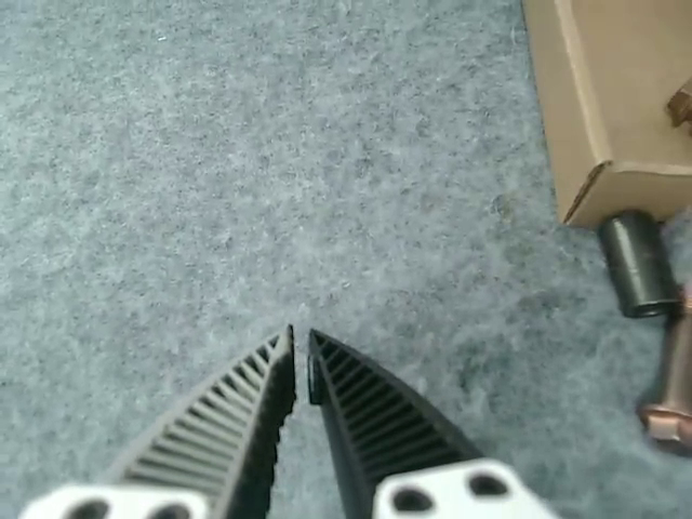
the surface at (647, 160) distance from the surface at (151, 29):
27.1 cm
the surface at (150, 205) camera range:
23.1 cm
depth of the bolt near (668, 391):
15.6 cm
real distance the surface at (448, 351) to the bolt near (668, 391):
7.0 cm
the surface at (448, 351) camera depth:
17.9 cm
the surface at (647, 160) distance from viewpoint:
20.0 cm
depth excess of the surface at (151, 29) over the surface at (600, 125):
12.4 cm
